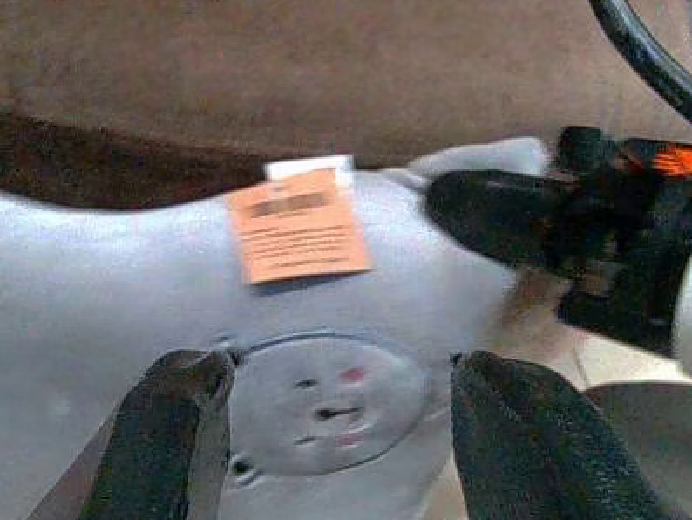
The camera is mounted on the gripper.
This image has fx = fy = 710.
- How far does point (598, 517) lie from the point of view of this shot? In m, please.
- approximately 0.06 m
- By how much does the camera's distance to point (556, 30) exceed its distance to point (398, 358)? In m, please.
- approximately 0.10 m
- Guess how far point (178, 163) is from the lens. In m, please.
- approximately 0.33 m
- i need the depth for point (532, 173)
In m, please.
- approximately 0.27 m
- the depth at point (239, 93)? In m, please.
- approximately 0.32 m
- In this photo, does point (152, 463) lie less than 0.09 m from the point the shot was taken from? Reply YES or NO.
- YES
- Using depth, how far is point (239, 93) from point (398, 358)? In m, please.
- approximately 0.14 m
